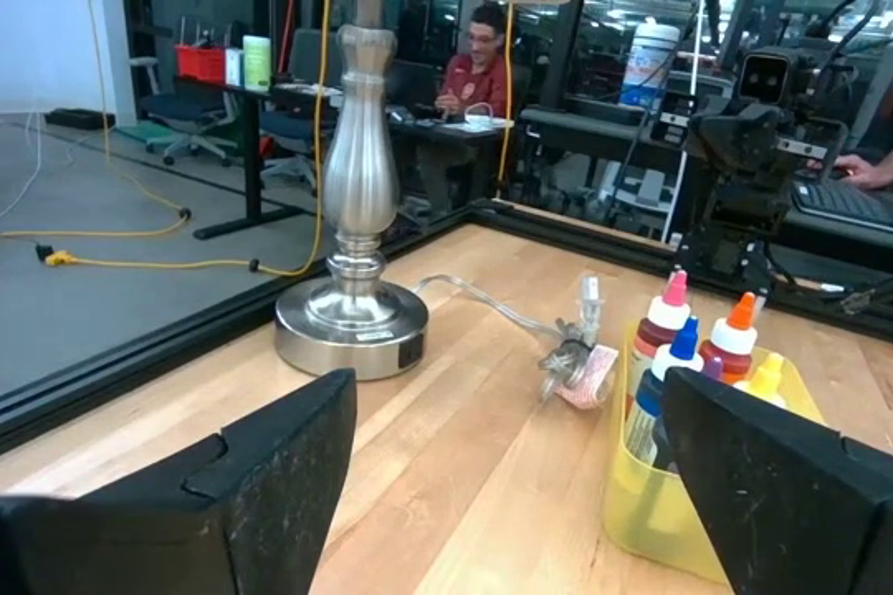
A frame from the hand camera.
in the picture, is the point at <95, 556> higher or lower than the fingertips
In the picture, the point at <95, 556> appears lower than the fingertips.
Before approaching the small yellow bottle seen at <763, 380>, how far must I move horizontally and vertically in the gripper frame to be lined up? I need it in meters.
You'd move 0.208 meters to the right and 0.131 meters down.
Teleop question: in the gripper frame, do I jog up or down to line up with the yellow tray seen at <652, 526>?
In the gripper frame, the vertical direction toward the yellow tray seen at <652, 526> is down.
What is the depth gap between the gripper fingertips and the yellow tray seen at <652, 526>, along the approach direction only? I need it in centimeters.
12.2 centimeters in the pointing direction.
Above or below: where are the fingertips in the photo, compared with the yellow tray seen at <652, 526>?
The fingertips appear above the yellow tray seen at <652, 526> in the photo.
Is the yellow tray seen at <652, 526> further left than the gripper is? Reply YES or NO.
NO
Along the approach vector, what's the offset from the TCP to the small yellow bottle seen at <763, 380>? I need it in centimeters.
Estimated 25.1 centimeters.
